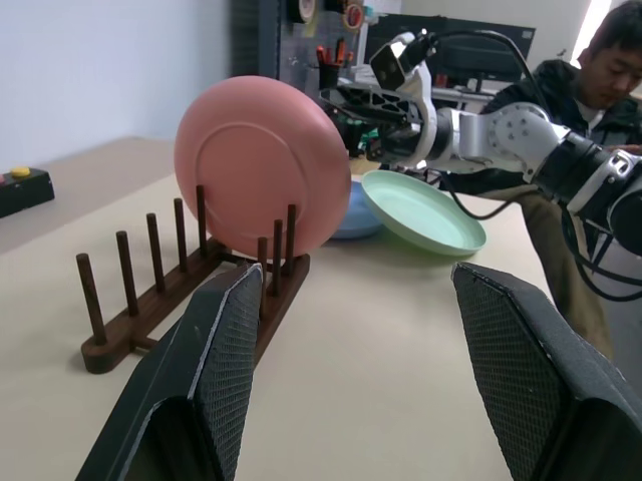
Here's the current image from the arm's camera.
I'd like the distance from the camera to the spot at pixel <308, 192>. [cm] 37.1
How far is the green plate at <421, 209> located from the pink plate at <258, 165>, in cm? 33.7
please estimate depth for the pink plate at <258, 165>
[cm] 37.0
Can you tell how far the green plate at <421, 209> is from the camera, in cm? 62.8
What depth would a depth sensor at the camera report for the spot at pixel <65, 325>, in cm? 33.9
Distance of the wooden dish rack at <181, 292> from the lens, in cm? 37.6
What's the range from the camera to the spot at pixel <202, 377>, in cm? 6.2
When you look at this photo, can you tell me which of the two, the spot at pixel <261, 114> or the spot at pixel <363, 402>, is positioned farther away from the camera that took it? spot at pixel <261, 114>
